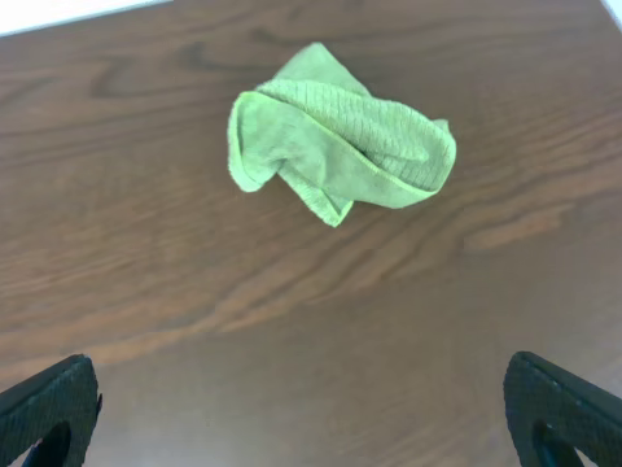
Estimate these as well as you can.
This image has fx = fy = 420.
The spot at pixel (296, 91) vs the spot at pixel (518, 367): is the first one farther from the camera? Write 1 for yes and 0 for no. 1
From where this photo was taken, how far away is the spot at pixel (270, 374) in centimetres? 33.2 centimeters.
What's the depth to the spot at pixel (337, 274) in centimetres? 35.9 centimeters.
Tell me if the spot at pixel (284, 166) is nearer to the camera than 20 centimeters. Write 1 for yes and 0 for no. 0
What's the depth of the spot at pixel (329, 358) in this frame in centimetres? 33.9 centimeters.
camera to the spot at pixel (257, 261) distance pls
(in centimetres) 35.7 centimeters.
